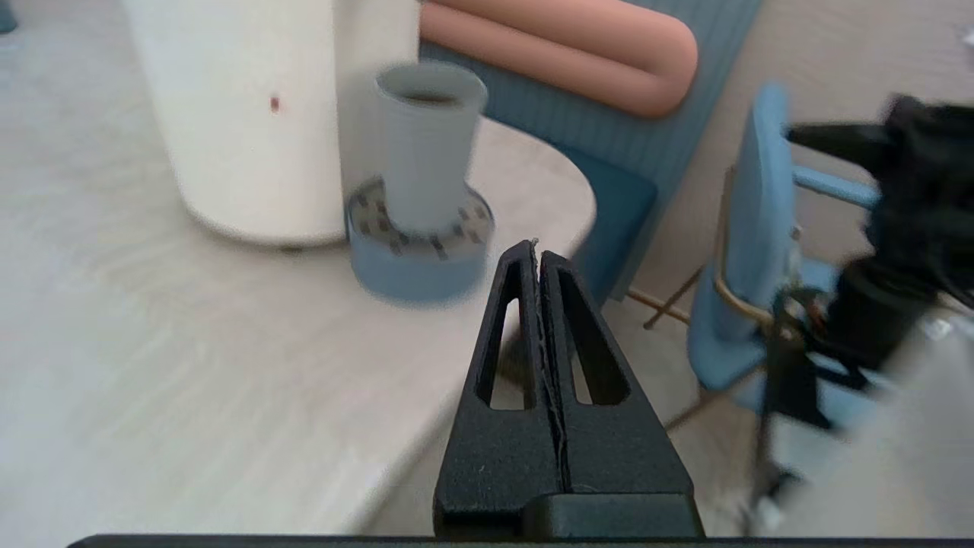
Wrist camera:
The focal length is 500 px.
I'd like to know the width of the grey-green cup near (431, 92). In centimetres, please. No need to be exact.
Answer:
6 centimetres
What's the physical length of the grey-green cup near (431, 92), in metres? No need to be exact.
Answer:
I'd put the grey-green cup near (431, 92) at 0.13 metres.
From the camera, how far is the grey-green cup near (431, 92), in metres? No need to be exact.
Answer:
Roughly 0.38 metres.
